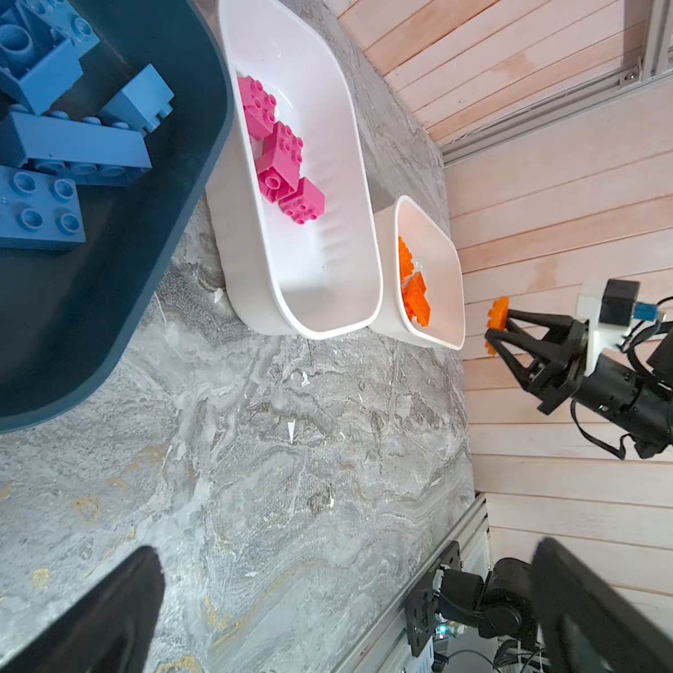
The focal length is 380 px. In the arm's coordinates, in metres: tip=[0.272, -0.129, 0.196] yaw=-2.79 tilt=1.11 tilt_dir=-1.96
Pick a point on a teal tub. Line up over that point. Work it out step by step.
Teal tub: pixel (63, 349)
Spot straight below the gripper: (53, 509)
Offset right in the image: about -0.017 m, after correcting for the viewing angle (in raw pixels, the point is right of the landing spot)
Offset up in the image: about 0.073 m
Image right, in the arm's axes = (cos(yaw), sin(yaw)) = (cos(-2.79), sin(-2.79)) = (-0.939, -0.344)
Image up, in the arm's axes = (-sin(yaw), cos(yaw)) = (0.344, -0.939)
Move = offset right * image right + offset up * image up = -0.017 * (-0.939, -0.344) + 0.073 * (0.344, -0.939) = (0.041, -0.063) m
New position = tip + move = (0.272, -0.129) + (0.041, -0.063) = (0.313, -0.192) m
Length of the move = sqrt(0.041^2 + (-0.063)^2) = 0.075 m
Lined up already (within 0.02 m)? 0.075 >= 0.02, so no
